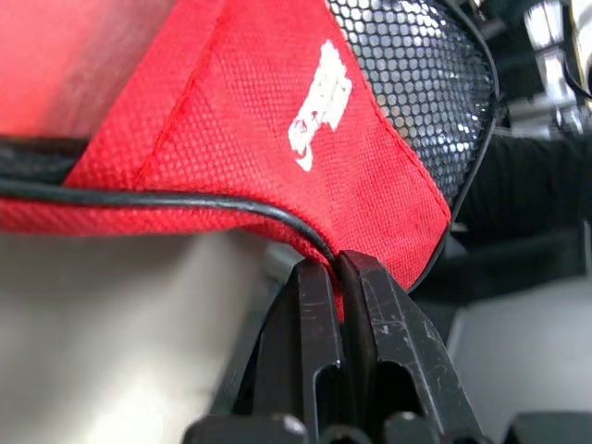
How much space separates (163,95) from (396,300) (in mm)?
58

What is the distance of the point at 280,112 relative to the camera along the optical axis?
9.6 centimetres

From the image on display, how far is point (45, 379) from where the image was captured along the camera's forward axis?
0.09 meters

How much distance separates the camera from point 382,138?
137 mm

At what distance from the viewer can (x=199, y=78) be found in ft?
0.23

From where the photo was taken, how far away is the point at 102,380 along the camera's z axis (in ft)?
0.33

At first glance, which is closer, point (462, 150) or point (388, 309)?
point (388, 309)

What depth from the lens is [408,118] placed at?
0.15m

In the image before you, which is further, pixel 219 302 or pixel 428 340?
pixel 219 302

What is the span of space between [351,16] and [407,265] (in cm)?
10.2

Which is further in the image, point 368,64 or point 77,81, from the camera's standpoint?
point 368,64

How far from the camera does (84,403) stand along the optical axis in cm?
9.6

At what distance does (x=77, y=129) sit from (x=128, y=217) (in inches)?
1.24

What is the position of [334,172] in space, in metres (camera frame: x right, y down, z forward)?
(0.012, -0.017, 0.118)

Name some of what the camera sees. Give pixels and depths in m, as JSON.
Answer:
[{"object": "white logo", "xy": [319, 102], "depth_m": 0.112}]

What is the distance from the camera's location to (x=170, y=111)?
0.07m

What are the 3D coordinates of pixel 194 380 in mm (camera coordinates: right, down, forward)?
(-33, 51, 119)

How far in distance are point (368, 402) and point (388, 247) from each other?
0.08 metres
